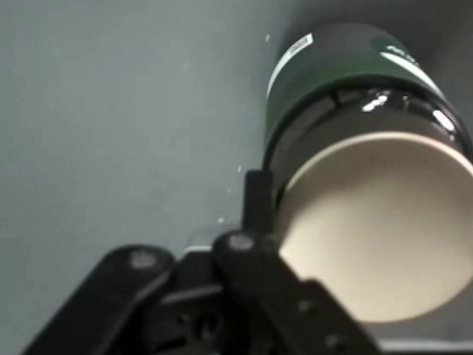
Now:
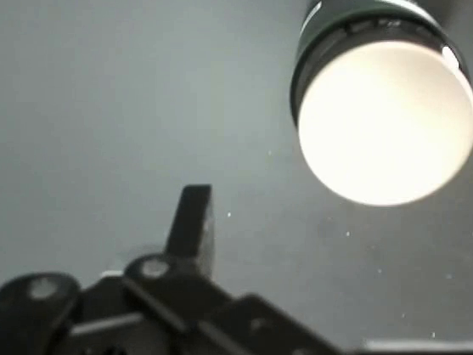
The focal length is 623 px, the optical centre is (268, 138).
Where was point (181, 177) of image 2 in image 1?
out of view
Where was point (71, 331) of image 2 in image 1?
on the gripper
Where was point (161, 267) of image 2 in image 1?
on the gripper
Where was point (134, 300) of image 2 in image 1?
on the gripper
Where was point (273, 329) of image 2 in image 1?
on the gripper
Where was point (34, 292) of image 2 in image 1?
on the gripper
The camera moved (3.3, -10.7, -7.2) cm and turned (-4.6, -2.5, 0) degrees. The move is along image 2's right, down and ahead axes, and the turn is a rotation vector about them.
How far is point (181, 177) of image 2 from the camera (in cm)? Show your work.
Match in image 1: out of view, so can't triangulate
Depth by eye ≈ 33.2 cm
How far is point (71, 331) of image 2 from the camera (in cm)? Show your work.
Match in image 1: it moves with the camera, so can't triangulate
Depth by eye ≈ 10.3 cm
